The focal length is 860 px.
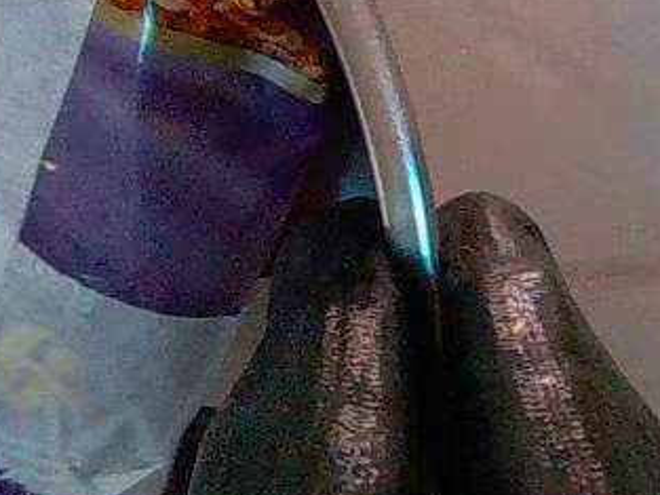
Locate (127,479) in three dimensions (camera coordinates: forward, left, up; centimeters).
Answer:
(12.2, 2.8, -3.2)

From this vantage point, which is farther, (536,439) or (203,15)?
(203,15)

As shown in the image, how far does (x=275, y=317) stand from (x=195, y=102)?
0.041 metres

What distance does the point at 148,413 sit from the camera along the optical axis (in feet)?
0.394

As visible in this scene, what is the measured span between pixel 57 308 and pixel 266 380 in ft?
0.190

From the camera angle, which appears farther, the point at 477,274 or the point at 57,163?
the point at 57,163

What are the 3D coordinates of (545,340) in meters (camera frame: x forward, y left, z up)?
(0.067, -0.017, -0.007)

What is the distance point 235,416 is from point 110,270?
0.171 feet

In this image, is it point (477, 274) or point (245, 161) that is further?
point (245, 161)

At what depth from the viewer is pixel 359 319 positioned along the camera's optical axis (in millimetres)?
71

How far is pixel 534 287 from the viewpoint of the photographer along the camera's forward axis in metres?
0.072

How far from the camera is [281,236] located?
0.378ft

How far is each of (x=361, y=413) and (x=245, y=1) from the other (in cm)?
5.7

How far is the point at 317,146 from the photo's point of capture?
0.110 meters

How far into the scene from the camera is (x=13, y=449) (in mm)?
123

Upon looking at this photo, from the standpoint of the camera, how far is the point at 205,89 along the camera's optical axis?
0.345 feet

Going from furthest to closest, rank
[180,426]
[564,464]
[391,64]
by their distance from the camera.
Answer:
[180,426] → [391,64] → [564,464]

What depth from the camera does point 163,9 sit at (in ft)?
0.338

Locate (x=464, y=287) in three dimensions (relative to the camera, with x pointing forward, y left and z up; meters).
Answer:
(0.074, -0.012, -0.003)

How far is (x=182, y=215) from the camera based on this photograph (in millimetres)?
109

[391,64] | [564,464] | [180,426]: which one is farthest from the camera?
[180,426]
